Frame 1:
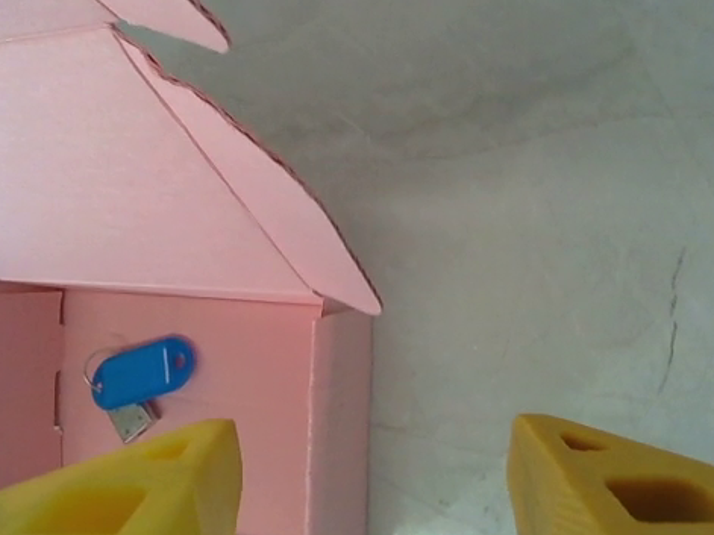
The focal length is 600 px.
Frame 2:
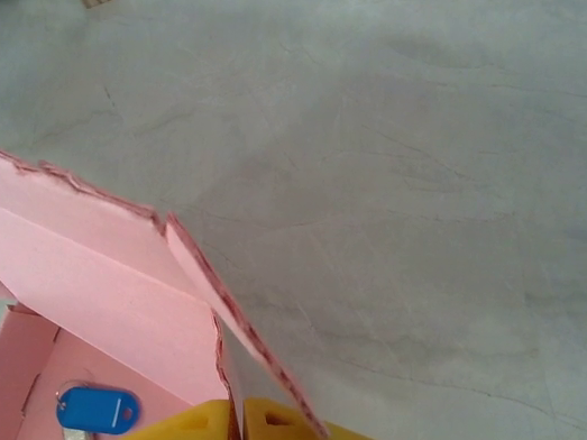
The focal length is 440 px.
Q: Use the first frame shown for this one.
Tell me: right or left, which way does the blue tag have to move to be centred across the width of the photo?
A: right
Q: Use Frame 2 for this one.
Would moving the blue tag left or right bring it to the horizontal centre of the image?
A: right
